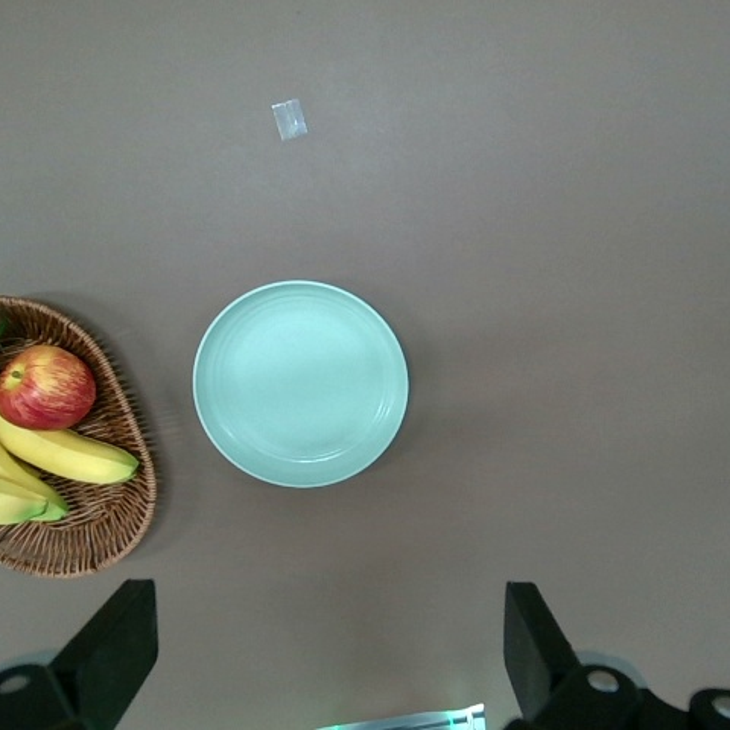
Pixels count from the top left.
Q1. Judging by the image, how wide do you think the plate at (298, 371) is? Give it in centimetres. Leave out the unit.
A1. 19.7

